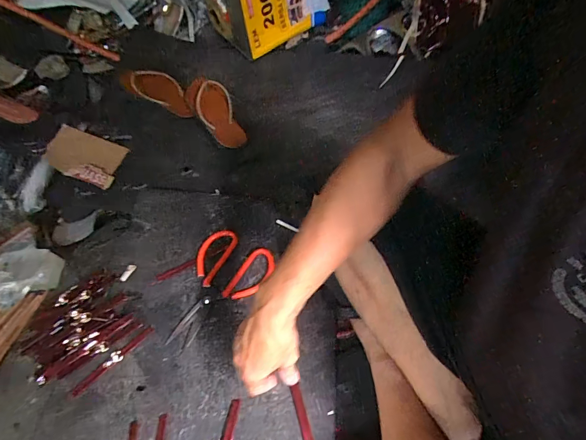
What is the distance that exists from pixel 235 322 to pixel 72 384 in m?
0.26

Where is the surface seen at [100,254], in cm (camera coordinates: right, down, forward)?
(-36.3, 6.4, 66.6)

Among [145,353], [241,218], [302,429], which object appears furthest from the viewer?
[241,218]

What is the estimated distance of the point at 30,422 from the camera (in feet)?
1.71

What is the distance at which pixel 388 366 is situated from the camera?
0.51 meters

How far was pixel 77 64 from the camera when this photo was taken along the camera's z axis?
945 mm

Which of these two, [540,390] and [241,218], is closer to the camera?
[540,390]

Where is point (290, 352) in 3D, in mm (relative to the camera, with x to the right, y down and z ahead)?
(-3, 160, 426)

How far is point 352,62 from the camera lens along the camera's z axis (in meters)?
0.91

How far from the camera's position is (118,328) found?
0.58 m

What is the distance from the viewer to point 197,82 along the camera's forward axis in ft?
2.79

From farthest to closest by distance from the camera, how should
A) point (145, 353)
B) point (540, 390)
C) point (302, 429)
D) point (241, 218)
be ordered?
point (241, 218), point (145, 353), point (302, 429), point (540, 390)

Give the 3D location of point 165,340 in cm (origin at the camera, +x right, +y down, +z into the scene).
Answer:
(-20.8, 19.7, 57.7)

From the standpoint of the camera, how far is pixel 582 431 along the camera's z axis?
1.241 ft

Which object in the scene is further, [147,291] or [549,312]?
[147,291]

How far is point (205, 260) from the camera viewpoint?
2.073ft

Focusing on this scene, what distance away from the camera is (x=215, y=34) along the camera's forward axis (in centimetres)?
98.8

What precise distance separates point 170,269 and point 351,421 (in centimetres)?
38.7

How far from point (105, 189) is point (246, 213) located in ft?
1.14

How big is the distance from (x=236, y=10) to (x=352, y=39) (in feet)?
1.08

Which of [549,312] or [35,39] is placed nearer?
[549,312]

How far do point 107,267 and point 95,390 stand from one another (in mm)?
205

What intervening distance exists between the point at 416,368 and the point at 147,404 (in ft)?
1.28
